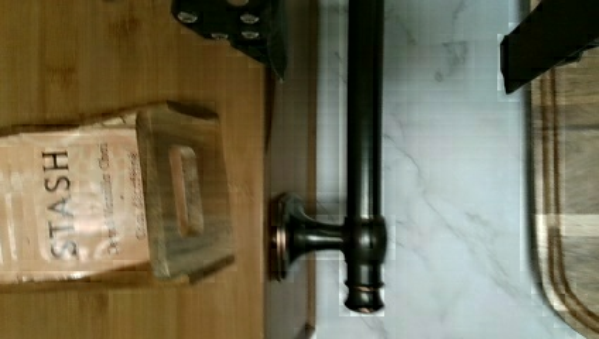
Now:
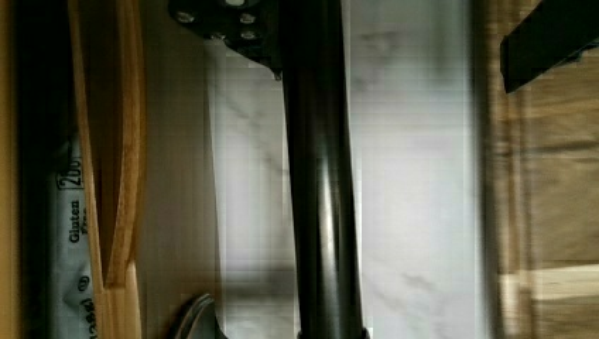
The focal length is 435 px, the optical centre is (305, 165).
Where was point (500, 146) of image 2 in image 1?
[538, 123]
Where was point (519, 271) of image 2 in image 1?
[549, 214]
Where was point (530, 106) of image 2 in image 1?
[561, 96]
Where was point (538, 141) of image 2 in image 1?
[568, 122]
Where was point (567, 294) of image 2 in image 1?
[586, 233]
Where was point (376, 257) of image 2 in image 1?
[445, 200]
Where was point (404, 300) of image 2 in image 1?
[464, 231]
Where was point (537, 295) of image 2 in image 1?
[562, 232]
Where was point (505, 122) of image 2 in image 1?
[541, 106]
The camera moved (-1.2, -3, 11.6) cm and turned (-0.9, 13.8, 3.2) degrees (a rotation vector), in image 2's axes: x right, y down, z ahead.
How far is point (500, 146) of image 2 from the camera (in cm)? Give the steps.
Match in image 1: (538, 123)
Lens distortion: small
Corrected for the turn = (538, 123) rotated by (0.9, -13.8, -3.2) degrees = (414, 111)
Shift in x = 414 − 500 = -86 px
Pixels from centre = 414 − 305 = 109 px
Depth = (focal length × move right − pixels from centre × move ahead) / shift = (435 × (-1.2) − 109 × 11.6) / (-86) = (-522 − 1264.4) / (-86) = -1786.4 / (-86) = 20.8 cm
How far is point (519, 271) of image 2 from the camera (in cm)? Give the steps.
Match in image 1: (549, 214)
Lens distortion: small
Corrected for the turn = (549, 214) rotated by (0.9, -13.8, -3.2) degrees = (427, 193)
Shift in x = 427 − 519 = -92 px
Pixels from centre = 427 − 305 = 122 px
Depth = (focal length × move right − pixels from centre × move ahead) / shift = (435 × (-1.2) − 122 × 11.6) / (-92) = (-522 − 1415.2) / (-92) = -1937.2 / (-92) = 21.1 cm
